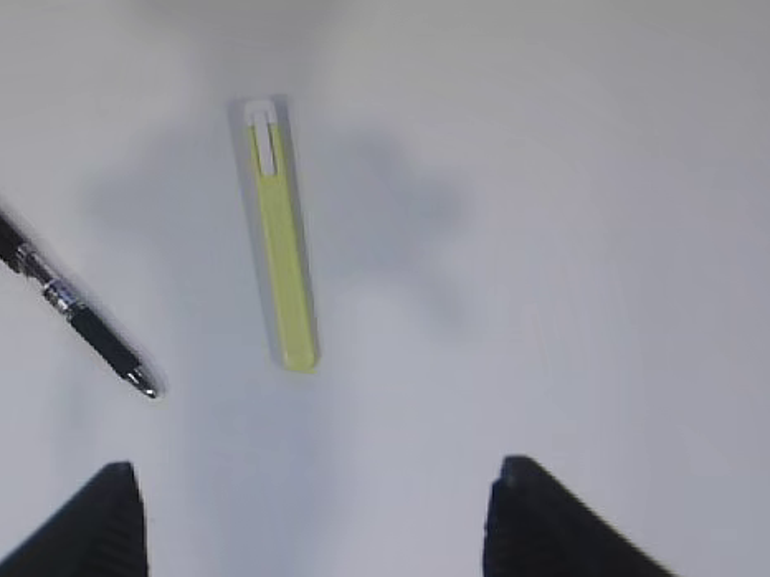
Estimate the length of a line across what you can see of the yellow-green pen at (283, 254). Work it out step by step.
Real span ≈ 12.8 cm
Edges: (262, 99), (300, 371)
Span in pixels = √((300 − 262)² + (371 − 99)²) = 275 px
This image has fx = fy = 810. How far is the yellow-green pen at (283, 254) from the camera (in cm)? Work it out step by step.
Distance from the camera = focal length × real span / span in pixels = 810 × 12.8 / 275 = 37.7 cm
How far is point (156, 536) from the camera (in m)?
0.38
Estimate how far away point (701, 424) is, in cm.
35.9
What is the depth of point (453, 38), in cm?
38.1
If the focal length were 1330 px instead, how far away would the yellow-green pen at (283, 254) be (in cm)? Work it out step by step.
Distance from the camera = focal length × real span / span in pixels = 1330 × 12.8 / 275 = 61.9 cm
